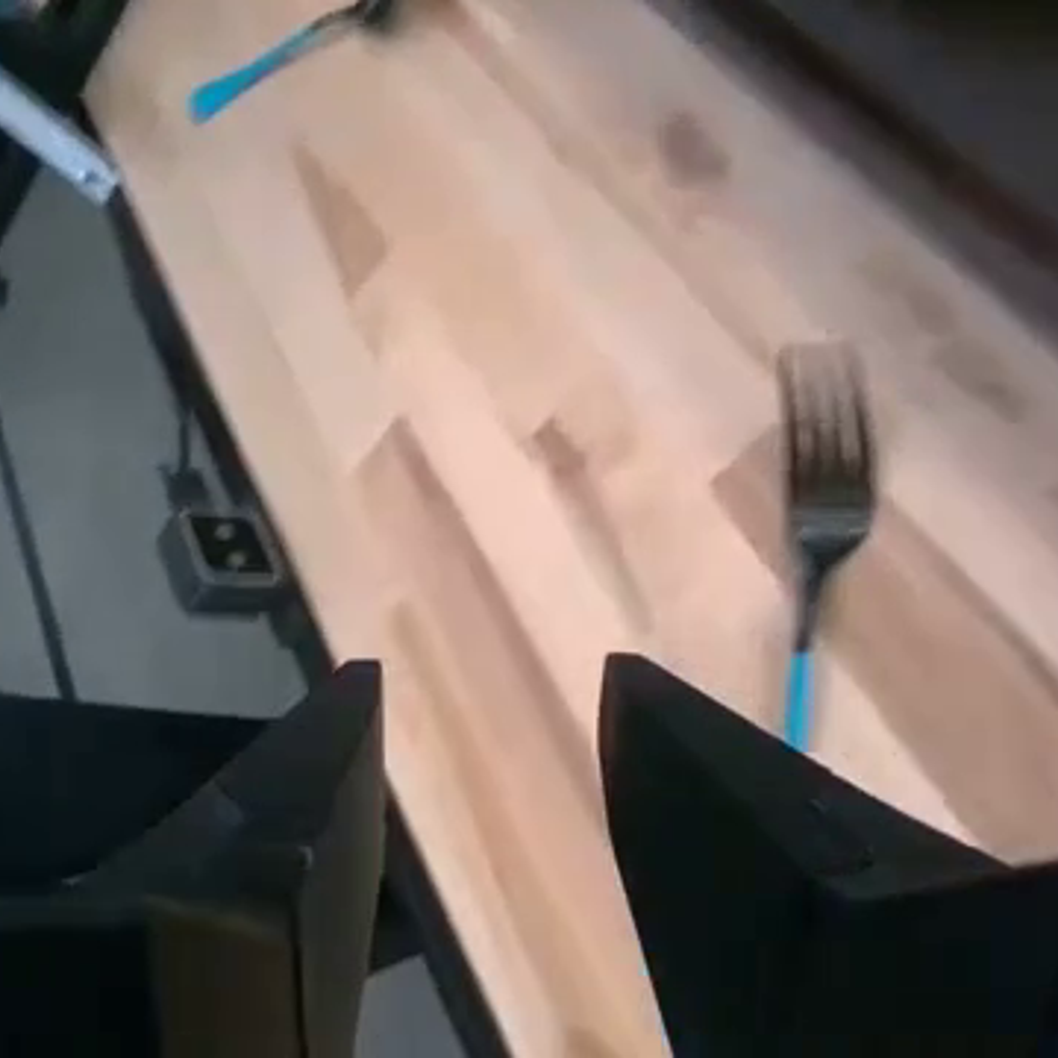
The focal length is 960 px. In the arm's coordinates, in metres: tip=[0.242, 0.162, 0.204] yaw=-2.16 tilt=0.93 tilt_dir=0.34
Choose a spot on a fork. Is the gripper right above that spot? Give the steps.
Fork: at (821, 368)
Going straight down, the gripper lands at: (1038, 679)
Gap right in the picture ≈ -0.052 m
Gap up in the picture ≈ 0.099 m
Picture right, in the arm's axes = (cos(yaw), sin(yaw)) = (cos(-2.16), sin(-2.16)) = (-0.556, -0.831)
Picture up, in the arm's axes = (-sin(yaw), cos(yaw)) = (0.831, -0.556)
Move = gap right * picture right + gap up * picture up = -0.052 * (-0.556, -0.831) + 0.099 * (0.831, -0.556) = (0.111, -0.012) m
Target = tip + move = (0.242, 0.162) + (0.111, -0.012) = (0.353, 0.150) m
Distance to move = sqrt(0.111^2 + (-0.012)^2) = 0.112 m
Lined up (within 0.02 m)? 0.112 >= 0.02, so no
